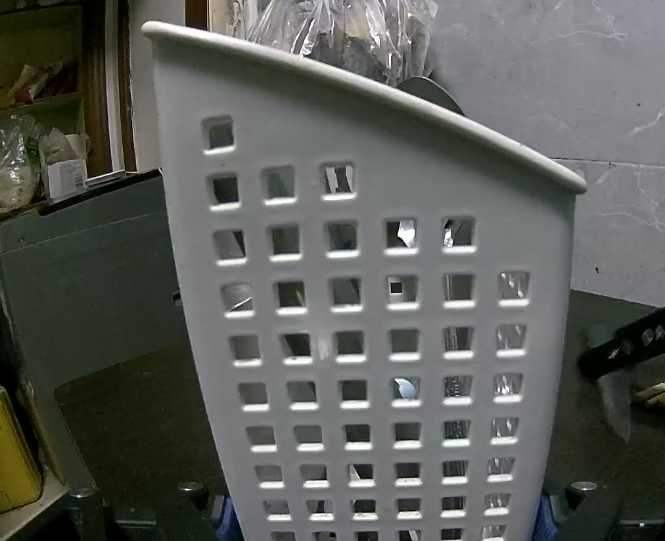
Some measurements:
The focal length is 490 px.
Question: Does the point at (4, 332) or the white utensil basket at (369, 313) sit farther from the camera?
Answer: the point at (4, 332)

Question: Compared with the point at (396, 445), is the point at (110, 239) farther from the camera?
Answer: yep

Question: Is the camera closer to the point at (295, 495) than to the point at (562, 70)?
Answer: yep

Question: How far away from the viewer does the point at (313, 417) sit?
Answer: about 89 mm

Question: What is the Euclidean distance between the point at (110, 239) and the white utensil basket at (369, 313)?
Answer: about 978 mm

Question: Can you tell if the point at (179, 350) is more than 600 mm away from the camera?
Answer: nope

